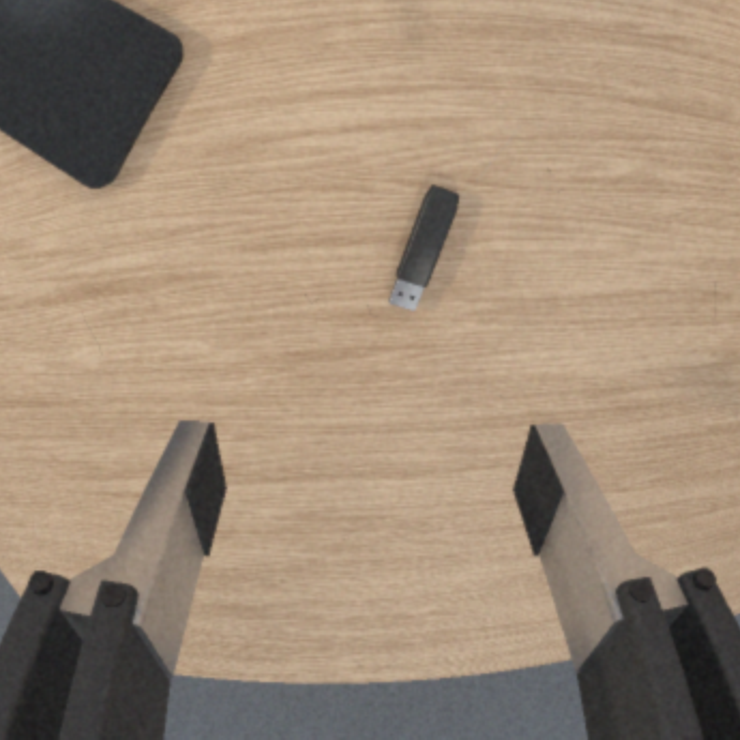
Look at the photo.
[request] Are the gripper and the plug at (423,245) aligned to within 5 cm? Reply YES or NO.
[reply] YES
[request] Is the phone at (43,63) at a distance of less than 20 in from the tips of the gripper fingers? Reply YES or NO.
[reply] YES
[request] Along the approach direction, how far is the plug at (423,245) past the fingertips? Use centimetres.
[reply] 10.3 cm
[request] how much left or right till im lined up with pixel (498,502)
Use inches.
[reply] right by 3.1 in
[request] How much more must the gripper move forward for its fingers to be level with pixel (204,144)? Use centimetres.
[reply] 11.2 cm
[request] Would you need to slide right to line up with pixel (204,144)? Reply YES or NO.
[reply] NO
